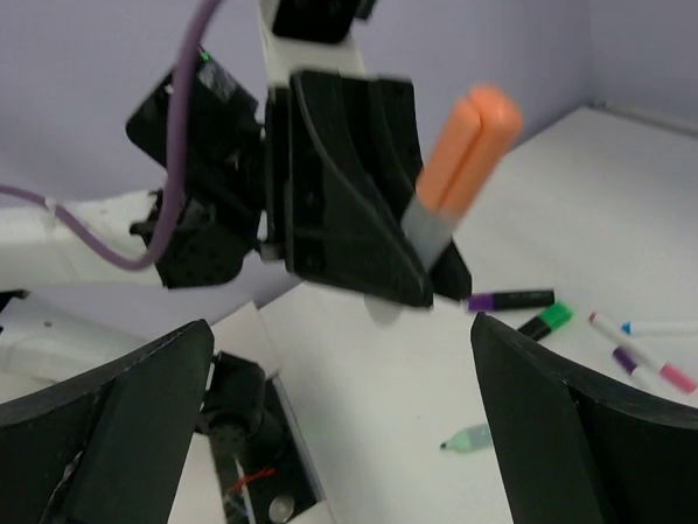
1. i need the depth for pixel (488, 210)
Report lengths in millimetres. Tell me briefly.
Along the camera's viewing axis, pixel (488, 210) is 723 millimetres out.
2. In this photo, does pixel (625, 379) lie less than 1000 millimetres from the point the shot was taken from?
yes
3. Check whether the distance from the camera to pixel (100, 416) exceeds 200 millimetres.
no
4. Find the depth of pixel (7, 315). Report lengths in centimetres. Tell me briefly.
Pixel (7, 315) lies at roughly 39.2 centimetres from the camera.
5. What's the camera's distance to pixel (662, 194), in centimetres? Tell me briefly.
Pixel (662, 194) is at a depth of 60.9 centimetres.
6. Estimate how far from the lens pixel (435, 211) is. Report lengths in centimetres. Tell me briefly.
The estimated depth of pixel (435, 211) from the camera is 17.3 centimetres.
